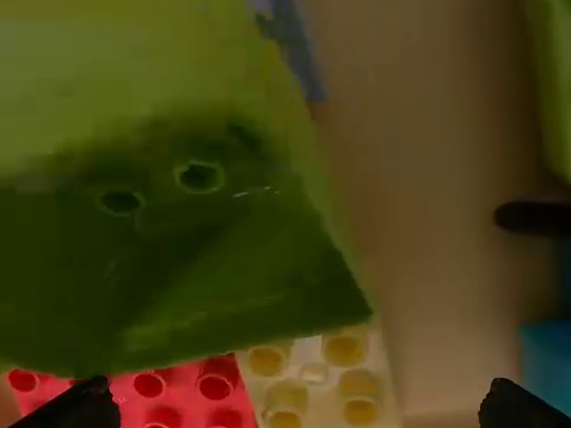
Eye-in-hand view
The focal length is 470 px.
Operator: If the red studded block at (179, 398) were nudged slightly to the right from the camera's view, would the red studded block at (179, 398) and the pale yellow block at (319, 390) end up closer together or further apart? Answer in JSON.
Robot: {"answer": "closer together"}
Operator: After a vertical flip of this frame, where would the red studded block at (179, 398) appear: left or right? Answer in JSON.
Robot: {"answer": "left"}
